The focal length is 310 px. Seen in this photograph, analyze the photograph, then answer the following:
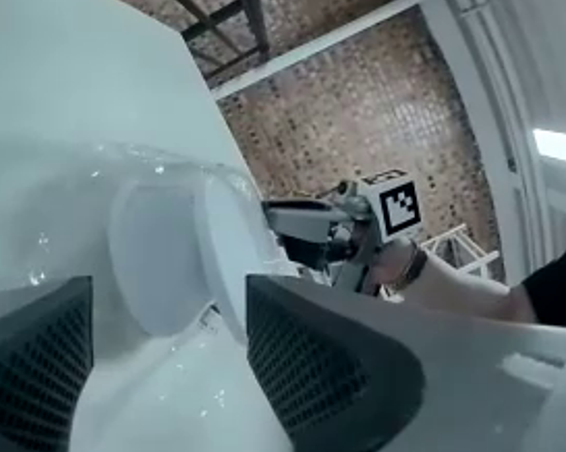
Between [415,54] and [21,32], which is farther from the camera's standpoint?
[415,54]

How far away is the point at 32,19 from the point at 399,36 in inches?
127.21

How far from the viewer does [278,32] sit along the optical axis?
8.527ft

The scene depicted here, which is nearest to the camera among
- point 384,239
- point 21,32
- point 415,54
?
point 21,32

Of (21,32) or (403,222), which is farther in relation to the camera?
(403,222)

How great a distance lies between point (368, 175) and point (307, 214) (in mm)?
2935

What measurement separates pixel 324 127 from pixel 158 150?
2.893 meters

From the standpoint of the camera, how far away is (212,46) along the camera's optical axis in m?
2.591

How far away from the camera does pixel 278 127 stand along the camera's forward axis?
9.687 feet

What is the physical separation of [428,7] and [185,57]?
3.070m

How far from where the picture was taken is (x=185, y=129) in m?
0.335

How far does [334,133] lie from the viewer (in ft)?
9.831

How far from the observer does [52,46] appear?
0.134m

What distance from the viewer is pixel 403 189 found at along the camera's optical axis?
387 millimetres

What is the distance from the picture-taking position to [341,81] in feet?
9.164

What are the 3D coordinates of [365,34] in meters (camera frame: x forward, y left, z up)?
(2.615, -0.863, 1.668)

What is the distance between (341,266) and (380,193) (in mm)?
104

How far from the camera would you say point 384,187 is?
0.378 m

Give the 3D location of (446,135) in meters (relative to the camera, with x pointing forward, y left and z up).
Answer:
(3.037, -1.629, 0.779)

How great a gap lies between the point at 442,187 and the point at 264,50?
221.5 cm

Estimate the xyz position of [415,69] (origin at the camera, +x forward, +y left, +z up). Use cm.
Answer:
(277.2, -132.1, 135.6)

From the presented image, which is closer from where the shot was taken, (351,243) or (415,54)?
(351,243)

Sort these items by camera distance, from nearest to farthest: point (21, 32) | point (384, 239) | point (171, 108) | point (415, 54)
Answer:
1. point (21, 32)
2. point (171, 108)
3. point (384, 239)
4. point (415, 54)
